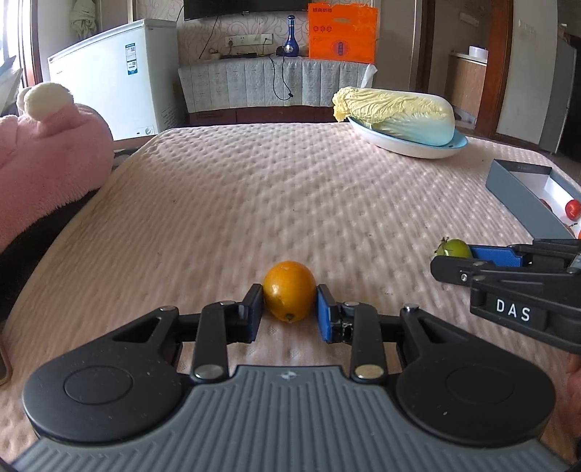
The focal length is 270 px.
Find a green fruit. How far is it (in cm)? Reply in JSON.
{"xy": [454, 248], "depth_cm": 17.3}
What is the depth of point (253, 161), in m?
0.331
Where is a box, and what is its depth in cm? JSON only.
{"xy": [341, 32], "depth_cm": 126.7}
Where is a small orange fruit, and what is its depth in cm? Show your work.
Position in the image: (289, 285)
Endpoints: (289, 261), (289, 322)
Size in the image = 322 − 261 = 61 px
Actual size ≈ 3.4 cm
Distance from the camera = focal length × actual size ÷ size in the image = 270 × 3.4 ÷ 61 = 15.0 cm
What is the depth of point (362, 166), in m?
0.324
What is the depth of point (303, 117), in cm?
162.4
